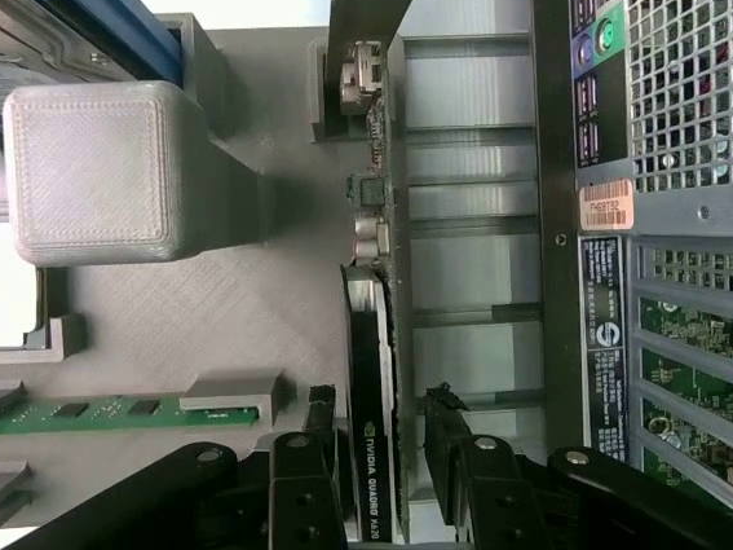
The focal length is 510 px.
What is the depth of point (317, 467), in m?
0.09
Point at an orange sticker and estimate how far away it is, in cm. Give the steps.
Location: (606, 203)
Opposite edges: (605, 184), (608, 229)
Apparent size = √((608 - 605)² + (229 - 184)²) = 45 px
Real size ≈ 1.7 cm
Depth = focal length · real size / apparent size = 510 · 1.7 / 45 = 19.3 cm
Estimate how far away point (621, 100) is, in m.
0.17
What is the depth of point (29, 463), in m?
0.21
